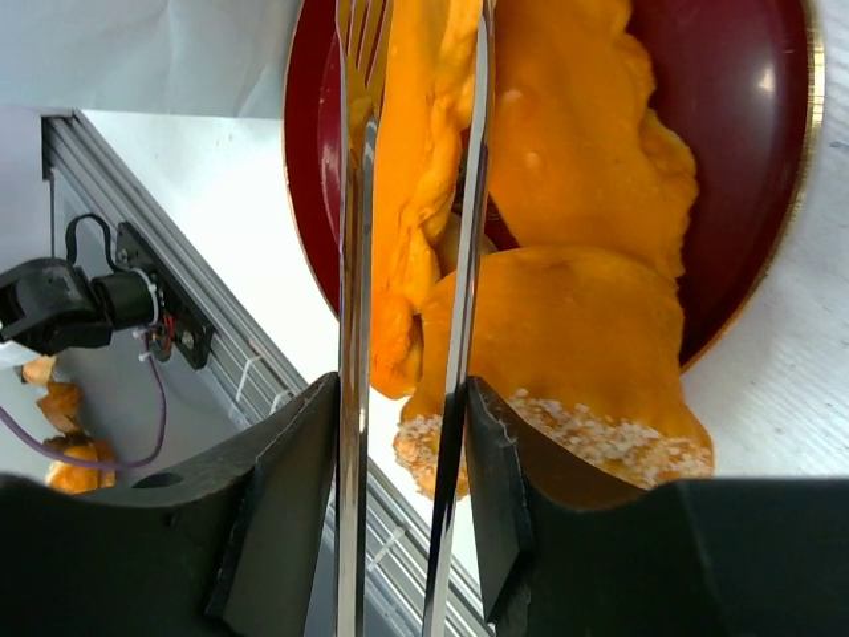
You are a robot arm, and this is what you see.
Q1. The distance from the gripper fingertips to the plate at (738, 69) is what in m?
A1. 0.187 m

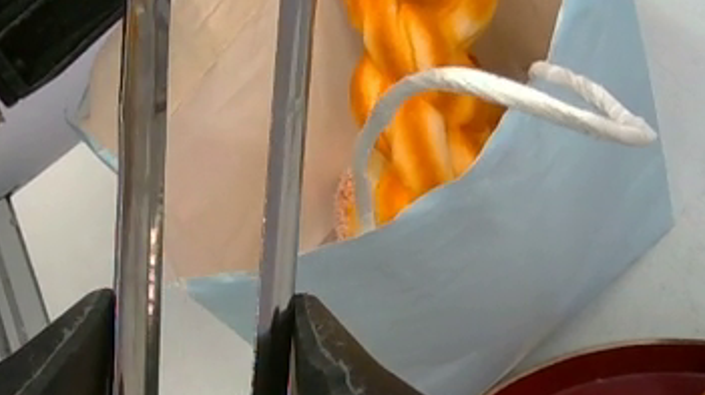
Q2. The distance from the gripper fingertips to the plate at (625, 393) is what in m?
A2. 0.354 m

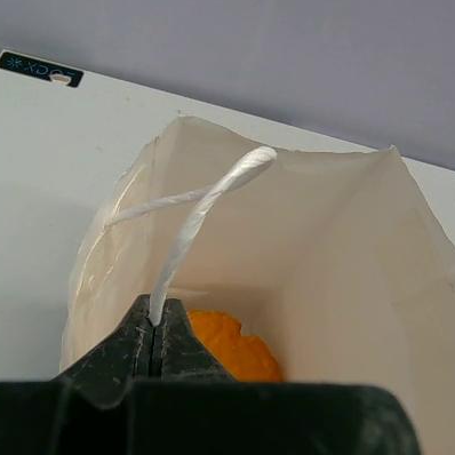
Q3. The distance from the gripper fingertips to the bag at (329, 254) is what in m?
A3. 0.184 m

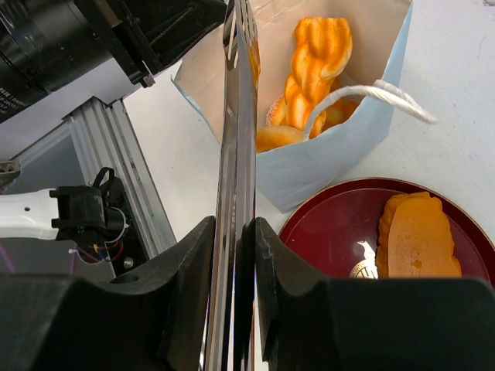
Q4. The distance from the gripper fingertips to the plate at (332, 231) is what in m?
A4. 0.345 m

